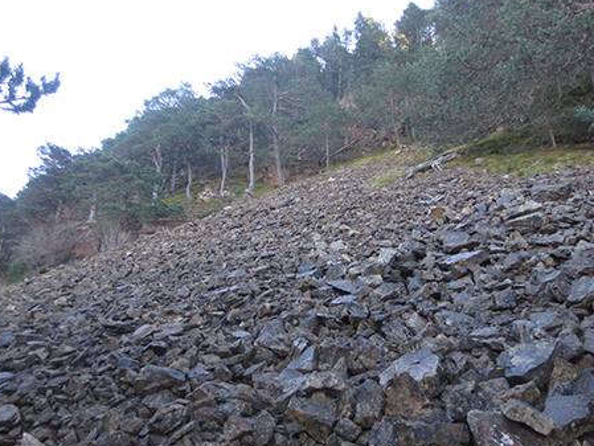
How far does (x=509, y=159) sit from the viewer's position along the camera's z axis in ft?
40.1

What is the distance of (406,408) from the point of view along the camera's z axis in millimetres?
2639

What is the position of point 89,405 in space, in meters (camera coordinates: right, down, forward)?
(-1.76, 1.56, 3.63)

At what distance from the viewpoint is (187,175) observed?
38667 millimetres

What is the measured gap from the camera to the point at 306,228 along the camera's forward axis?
32.0 ft

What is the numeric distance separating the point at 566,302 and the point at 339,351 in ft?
7.21

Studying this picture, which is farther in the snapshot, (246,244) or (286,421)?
(246,244)

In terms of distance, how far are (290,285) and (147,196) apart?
18643mm

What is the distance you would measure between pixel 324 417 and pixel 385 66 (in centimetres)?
3186

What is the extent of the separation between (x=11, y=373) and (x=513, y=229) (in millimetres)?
6494

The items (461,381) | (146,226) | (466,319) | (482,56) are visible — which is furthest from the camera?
(146,226)

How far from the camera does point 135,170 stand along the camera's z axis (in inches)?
963

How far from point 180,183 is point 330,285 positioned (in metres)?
35.6

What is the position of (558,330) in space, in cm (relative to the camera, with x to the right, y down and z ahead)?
(216, 88, 301)

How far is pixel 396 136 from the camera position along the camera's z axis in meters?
32.3

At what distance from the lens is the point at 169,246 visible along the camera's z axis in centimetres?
1193

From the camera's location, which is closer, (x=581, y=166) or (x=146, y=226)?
(x=581, y=166)

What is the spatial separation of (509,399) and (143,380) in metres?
2.96

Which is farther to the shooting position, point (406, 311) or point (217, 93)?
point (217, 93)

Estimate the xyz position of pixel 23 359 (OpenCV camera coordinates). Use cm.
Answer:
(-301, 149, 473)

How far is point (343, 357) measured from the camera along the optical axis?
3.43 meters

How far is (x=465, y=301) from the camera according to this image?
13.3ft

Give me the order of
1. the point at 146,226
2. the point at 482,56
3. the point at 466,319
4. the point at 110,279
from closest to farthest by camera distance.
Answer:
1. the point at 466,319
2. the point at 110,279
3. the point at 482,56
4. the point at 146,226
